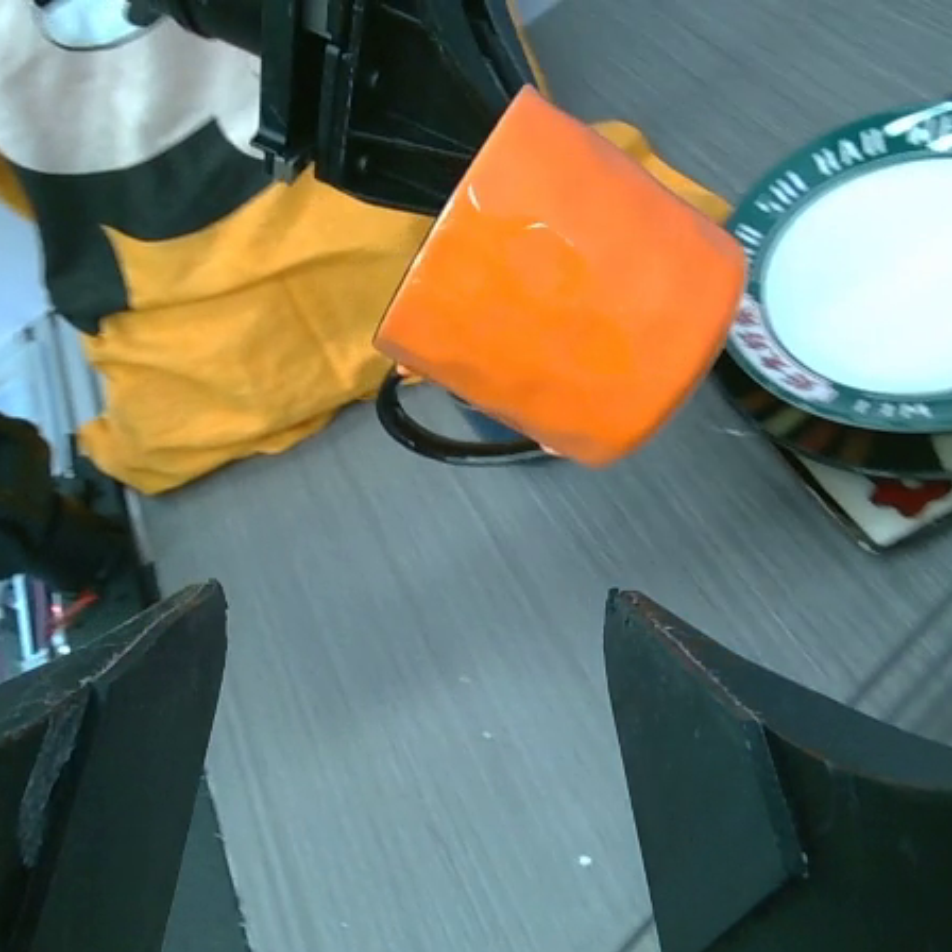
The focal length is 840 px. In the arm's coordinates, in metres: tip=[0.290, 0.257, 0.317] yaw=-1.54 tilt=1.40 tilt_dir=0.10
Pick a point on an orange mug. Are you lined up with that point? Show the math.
Orange mug: pixel (570, 296)
Spot straight below the gripper: (665, 833)
Gap right in the picture ≈ 0.027 m, after correcting for the viewing angle (in raw pixels, the point is left of the landing spot)
Gap up in the picture ≈ 0.101 m
Picture right, in the arm's axes = (cos(yaw), sin(yaw)) = (cos(-1.54), sin(-1.54)) = (0.031, -1.000)
Picture up, in the arm's axes = (-sin(yaw), cos(yaw)) = (1.000, 0.031)
Move = gap right * picture right + gap up * picture up = 0.027 * (0.031, -1.000) + 0.101 * (1.000, 0.031) = (0.102, -0.024) m
New position = tip + move = (0.290, 0.257) + (0.102, -0.024) = (0.392, 0.233) m
Length of the move = sqrt(0.102^2 + (-0.024)^2) = 0.105 m
Lined up (within 0.02 m)? 0.105 >= 0.02, so no
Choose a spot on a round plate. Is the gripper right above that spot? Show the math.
Round plate: pixel (923, 245)
Spot straight below the gripper: (665, 833)
Gap right in the picture ≈ 0.175 m
Gap up in the picture ≈ 0.273 m
Picture right, in the arm's axes = (cos(yaw), sin(yaw)) = (cos(-1.54), sin(-1.54)) = (0.031, -1.000)
Picture up, in the arm's axes = (-sin(yaw), cos(yaw)) = (1.000, 0.031)
Move = gap right * picture right + gap up * picture up = 0.175 * (0.031, -1.000) + 0.273 * (1.000, 0.031) = (0.278, -0.167) m
New position = tip + move = (0.290, 0.257) + (0.278, -0.167) = (0.568, 0.090) m
Length of the move = sqrt(0.278^2 + (-0.167)^2) = 0.324 m
Lined up (within 0.02 m)? 0.324 >= 0.02, so no
